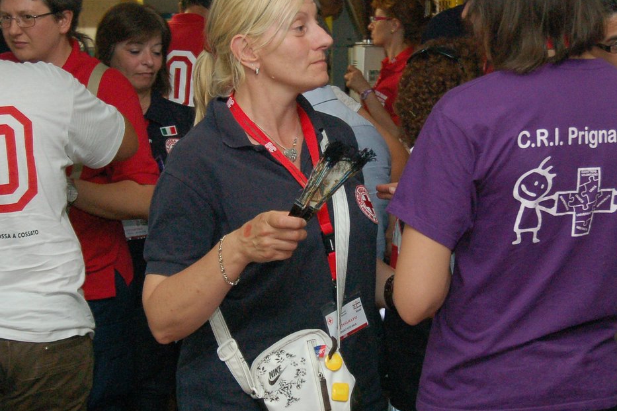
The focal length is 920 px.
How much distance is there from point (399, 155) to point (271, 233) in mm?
1630

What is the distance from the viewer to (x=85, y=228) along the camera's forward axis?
2.60 m

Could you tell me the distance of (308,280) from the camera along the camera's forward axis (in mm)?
1709

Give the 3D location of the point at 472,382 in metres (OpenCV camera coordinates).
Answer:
(0.28, 0.30, 1.58)

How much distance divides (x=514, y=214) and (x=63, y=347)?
1191 millimetres

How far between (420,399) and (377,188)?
1.43ft

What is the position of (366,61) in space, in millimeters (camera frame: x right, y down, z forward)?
(319, -796, 5056)

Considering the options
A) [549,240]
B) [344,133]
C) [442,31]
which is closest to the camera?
[549,240]

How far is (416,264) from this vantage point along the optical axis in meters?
1.54

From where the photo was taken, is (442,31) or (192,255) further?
(442,31)

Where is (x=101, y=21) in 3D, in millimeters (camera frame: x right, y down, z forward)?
(-719, -639, 3186)

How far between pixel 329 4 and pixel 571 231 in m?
3.72

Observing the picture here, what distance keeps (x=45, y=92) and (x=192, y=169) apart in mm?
674

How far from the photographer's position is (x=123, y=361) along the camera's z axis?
8.85ft

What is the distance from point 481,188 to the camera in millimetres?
1529

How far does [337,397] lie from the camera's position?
5.45 feet

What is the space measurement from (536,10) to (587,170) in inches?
11.3

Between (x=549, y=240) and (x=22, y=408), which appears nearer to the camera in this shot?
(x=549, y=240)

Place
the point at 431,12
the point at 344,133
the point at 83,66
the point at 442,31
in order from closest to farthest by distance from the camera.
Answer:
the point at 344,133 → the point at 83,66 → the point at 442,31 → the point at 431,12

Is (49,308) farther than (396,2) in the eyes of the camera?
No

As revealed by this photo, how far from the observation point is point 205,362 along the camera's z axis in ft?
5.60

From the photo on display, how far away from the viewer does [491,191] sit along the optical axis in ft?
4.99

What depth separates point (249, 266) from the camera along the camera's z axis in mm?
1654
